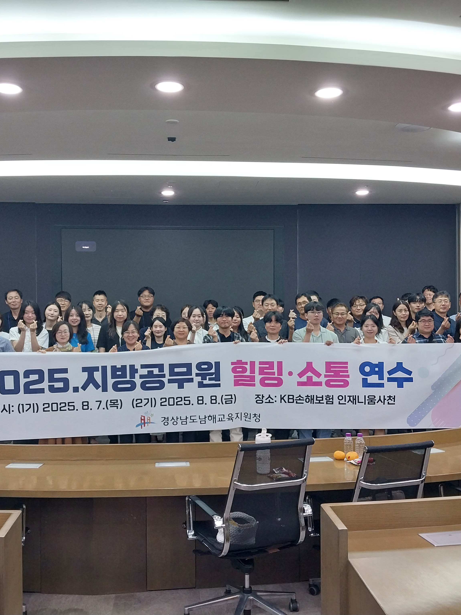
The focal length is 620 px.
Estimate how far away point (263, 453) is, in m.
3.438
